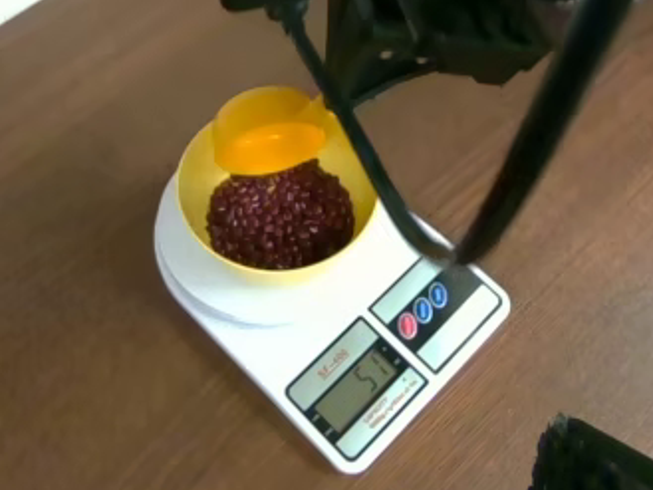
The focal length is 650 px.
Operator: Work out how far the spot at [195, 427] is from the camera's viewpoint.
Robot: Roughly 39.1 cm from the viewpoint.
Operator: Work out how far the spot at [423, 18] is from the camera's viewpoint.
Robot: Roughly 24.4 cm from the viewpoint.
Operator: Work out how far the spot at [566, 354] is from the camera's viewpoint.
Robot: Roughly 42.5 cm from the viewpoint.
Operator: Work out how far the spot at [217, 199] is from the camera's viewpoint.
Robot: Roughly 41.3 cm from the viewpoint.
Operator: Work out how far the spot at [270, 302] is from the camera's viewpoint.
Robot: Roughly 38.8 cm from the viewpoint.
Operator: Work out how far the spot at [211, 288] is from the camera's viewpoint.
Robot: Roughly 39.0 cm from the viewpoint.
